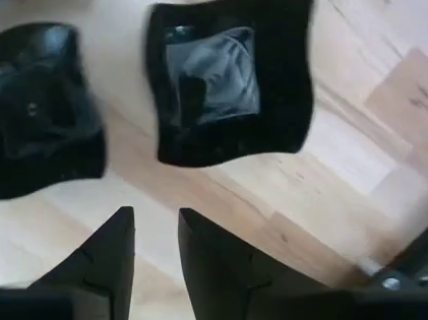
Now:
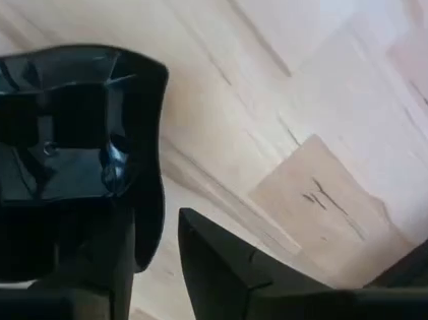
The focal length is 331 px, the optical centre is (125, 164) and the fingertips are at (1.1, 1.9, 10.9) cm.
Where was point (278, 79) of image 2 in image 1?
[379, 6]
